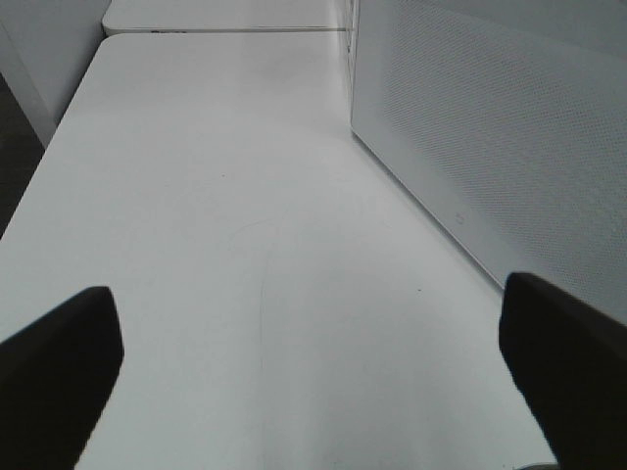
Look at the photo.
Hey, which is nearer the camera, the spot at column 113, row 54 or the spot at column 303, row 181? The spot at column 303, row 181 is closer.
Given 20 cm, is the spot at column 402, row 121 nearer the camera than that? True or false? False.
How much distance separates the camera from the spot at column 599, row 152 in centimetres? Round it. It's 28 cm away.
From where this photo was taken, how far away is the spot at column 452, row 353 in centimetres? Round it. Roughly 37 cm.
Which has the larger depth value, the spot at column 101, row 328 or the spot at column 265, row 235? The spot at column 265, row 235.
